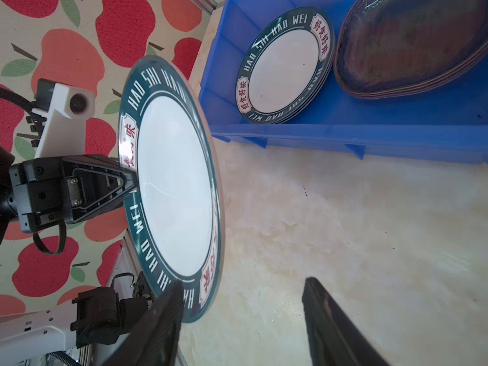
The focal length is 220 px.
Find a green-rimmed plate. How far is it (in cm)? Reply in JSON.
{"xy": [174, 208], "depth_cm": 17.4}
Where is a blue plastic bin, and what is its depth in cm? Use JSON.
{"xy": [462, 113], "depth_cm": 20.0}
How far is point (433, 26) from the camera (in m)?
0.22
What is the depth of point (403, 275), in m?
0.21
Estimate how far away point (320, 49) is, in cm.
30.3
